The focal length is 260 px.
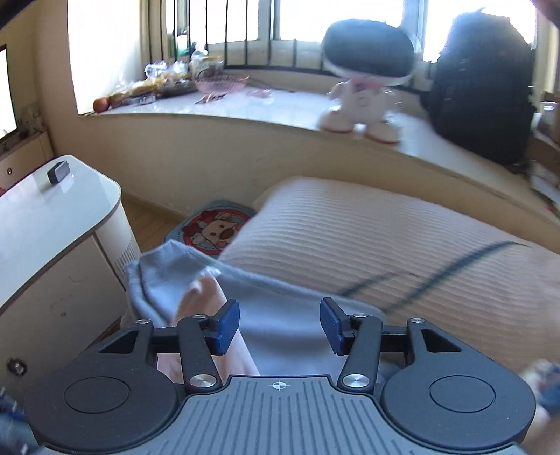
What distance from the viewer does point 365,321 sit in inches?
3.52

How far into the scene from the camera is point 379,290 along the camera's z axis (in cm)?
31.1

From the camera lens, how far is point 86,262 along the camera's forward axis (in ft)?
1.311

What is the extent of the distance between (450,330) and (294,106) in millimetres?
716

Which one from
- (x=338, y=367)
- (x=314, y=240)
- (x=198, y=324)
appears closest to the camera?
(x=198, y=324)

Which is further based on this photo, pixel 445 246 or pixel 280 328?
pixel 445 246

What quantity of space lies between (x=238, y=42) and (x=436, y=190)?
108.5cm

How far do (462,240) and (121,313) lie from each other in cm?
70.7

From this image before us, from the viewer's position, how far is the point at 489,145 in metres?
0.552

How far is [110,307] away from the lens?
1.583 ft

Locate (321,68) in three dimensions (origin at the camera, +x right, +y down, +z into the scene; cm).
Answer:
(16.0, -70.9, 89.3)

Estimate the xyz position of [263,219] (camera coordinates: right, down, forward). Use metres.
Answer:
(-0.031, -0.039, 0.448)

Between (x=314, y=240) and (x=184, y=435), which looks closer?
(x=184, y=435)

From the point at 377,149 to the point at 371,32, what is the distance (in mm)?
261

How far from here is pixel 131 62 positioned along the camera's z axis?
43.15 inches

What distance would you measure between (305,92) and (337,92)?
1.566ft

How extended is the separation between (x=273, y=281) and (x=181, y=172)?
69.1 centimetres

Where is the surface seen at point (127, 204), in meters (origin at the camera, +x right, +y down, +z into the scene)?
(-0.751, -0.181, 1.109)

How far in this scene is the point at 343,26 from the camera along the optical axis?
39.8 centimetres

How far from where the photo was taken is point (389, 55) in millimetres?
391

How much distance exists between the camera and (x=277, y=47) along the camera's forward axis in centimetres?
91.1

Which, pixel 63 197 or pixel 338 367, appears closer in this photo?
pixel 338 367

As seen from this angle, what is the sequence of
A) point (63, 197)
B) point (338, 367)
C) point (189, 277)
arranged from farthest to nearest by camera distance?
point (63, 197)
point (189, 277)
point (338, 367)
